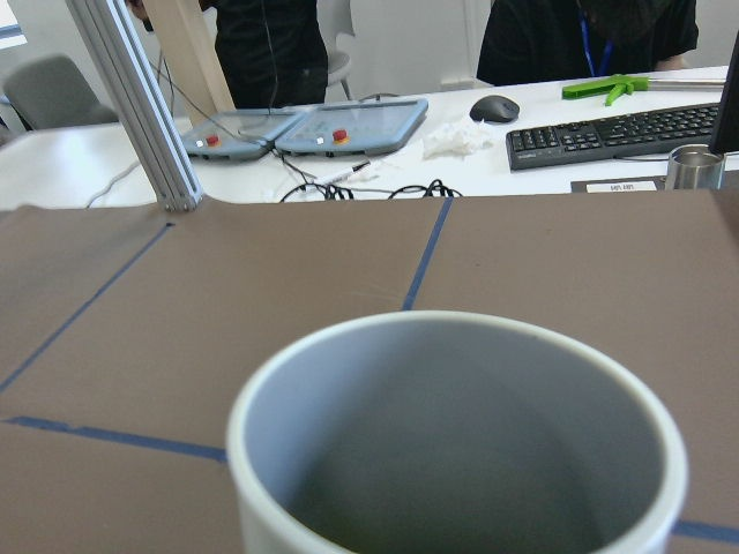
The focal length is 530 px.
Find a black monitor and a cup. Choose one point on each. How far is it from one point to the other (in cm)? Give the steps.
Black monitor: pixel (722, 129), depth ≈ 55.5 cm
Cup: pixel (407, 432), depth ≈ 13.0 cm
Gap across the image ≈ 40.5 cm
Depth gap = 55.5 - 13.0 = 42.5 cm
Distance = √(gap across the image² + depth gap²) = √(40.5² + 42.5²) = 58.7 cm
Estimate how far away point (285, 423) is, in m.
0.109
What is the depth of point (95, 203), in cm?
119.1
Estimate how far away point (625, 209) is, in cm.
58.1
